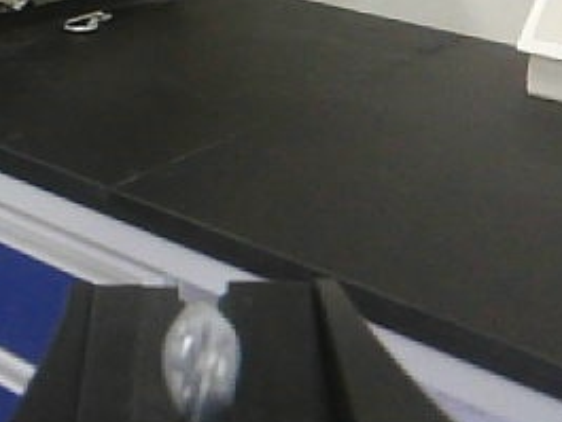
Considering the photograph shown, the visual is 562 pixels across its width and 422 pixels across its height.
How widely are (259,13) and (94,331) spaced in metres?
1.31

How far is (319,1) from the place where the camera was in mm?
1504

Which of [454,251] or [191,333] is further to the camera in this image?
[454,251]

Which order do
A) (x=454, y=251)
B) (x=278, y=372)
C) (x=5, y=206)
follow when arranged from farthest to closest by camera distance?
(x=5, y=206) → (x=454, y=251) → (x=278, y=372)

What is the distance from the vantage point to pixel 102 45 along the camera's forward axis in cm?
118.6

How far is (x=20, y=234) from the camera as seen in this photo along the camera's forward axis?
903 mm

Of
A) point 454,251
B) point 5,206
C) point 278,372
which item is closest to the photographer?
point 278,372

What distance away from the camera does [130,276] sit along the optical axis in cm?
82.2

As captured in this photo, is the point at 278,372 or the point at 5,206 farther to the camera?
the point at 5,206

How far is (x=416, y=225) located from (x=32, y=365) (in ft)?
1.17

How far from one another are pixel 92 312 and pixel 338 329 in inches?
1.03

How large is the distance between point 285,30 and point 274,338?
1.24 m

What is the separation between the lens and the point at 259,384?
0.335 feet

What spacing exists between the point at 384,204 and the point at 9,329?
1.190ft

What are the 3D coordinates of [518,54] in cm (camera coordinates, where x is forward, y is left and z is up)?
(130.9, -29.3, 19.5)

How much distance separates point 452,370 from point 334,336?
1.979 feet

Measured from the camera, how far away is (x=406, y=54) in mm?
1267

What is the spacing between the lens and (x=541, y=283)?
750 mm

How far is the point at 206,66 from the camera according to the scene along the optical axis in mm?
1146

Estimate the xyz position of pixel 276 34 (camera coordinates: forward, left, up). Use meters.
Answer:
(1.295, 0.005, 0.219)

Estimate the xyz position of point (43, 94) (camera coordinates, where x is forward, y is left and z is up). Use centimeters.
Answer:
(101.2, 23.4, 11.4)

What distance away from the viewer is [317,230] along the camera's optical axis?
0.79 metres
